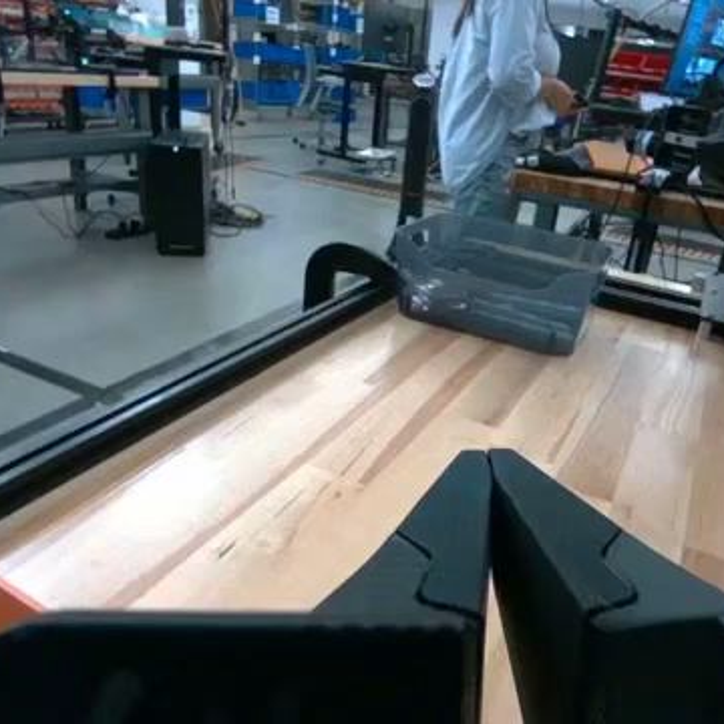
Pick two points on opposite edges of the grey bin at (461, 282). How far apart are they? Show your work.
Real size ≈ 18.7 cm
Edges: (397, 261), (590, 301)
Size in pixels = √((590 − 397)² + (301 − 261)²) = 197 px
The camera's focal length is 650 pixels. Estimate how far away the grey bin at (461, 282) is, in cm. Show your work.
Depth = focal length × real size / size in pixels = 650 × 18.7 / 197 = 61.7 cm
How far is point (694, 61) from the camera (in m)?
2.611
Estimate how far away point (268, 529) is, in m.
0.341
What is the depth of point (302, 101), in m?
5.894
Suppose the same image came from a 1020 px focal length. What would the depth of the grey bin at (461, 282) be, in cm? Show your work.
Depth = focal length × real size / size in pixels = 1020 × 18.7 / 197 = 96.8 cm
